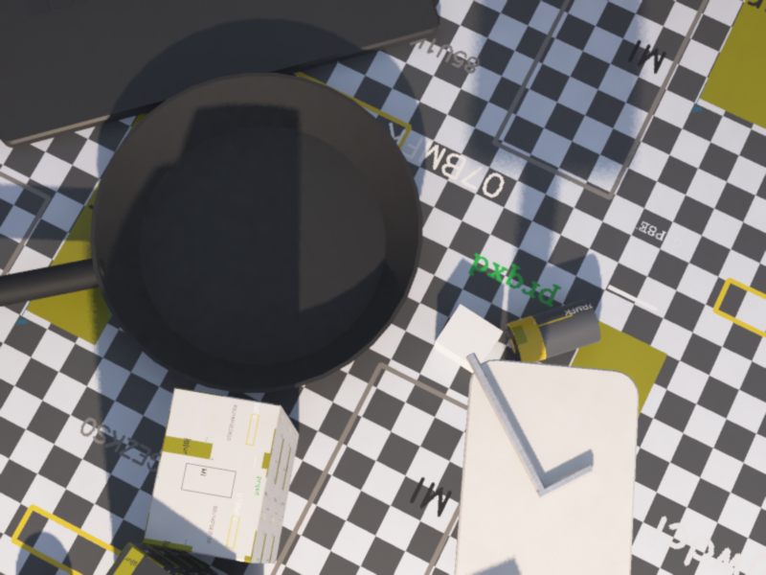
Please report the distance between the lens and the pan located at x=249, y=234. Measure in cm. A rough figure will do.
roughly 92 centimetres
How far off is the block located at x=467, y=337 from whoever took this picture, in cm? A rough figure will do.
roughly 88 centimetres
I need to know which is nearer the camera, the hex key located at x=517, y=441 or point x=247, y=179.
the hex key located at x=517, y=441
